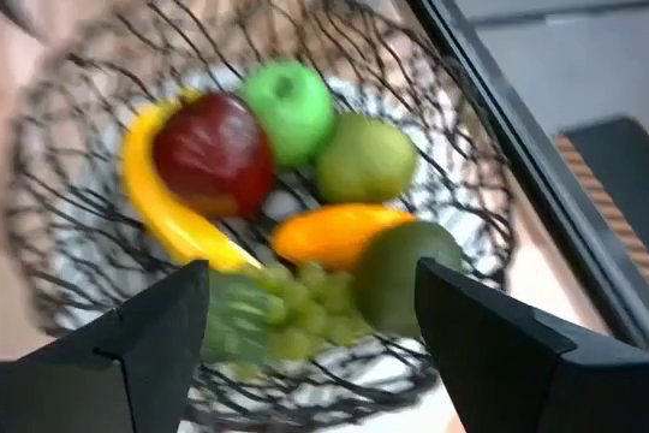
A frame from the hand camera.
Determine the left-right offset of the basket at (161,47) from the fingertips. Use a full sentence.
Relative to the jaws, the side-to-side position of the basket at (161,47) is 135 millimetres left.

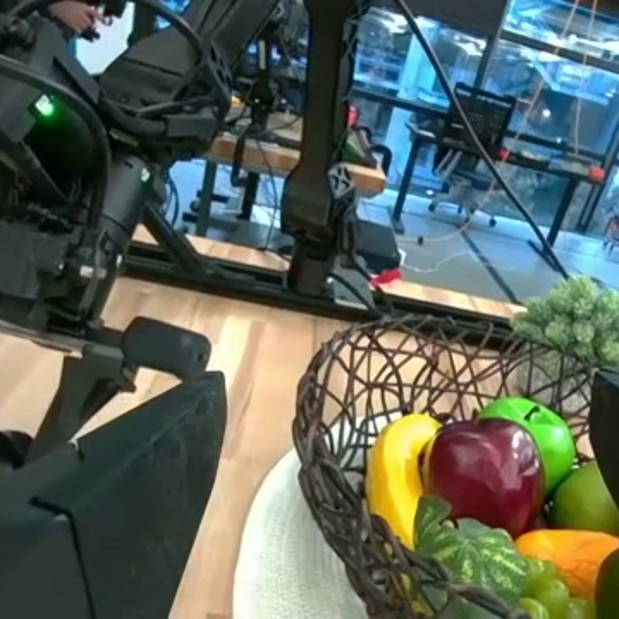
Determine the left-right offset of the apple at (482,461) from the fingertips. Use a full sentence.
Relative to the jaws, the side-to-side position of the apple at (482,461) is 60 millimetres right.

